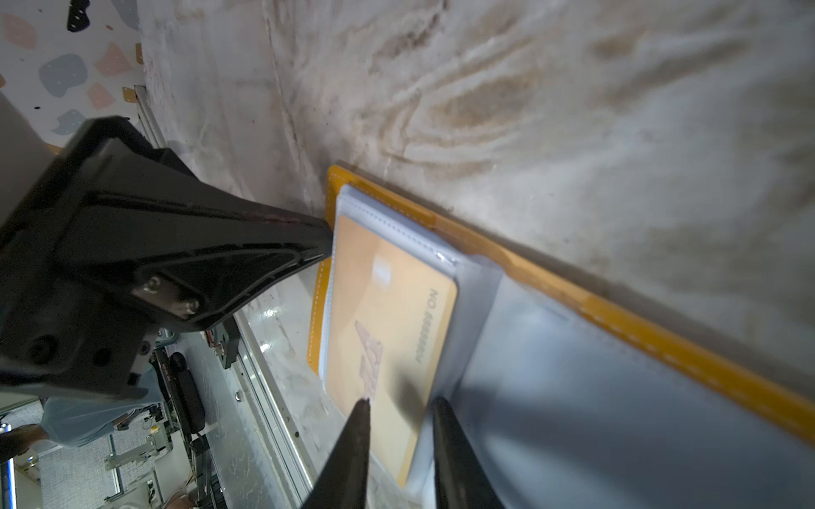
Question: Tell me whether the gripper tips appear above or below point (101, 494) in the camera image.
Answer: In the camera image, the gripper tips are above point (101, 494).

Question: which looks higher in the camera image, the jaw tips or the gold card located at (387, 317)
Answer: The gold card located at (387, 317) is higher in the camera image.

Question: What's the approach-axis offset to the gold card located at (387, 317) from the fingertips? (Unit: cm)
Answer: About 1.3 cm, forward only.

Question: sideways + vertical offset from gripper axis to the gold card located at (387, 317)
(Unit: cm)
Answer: Move the gripper 0.3 cm to the left and 2.7 cm up.

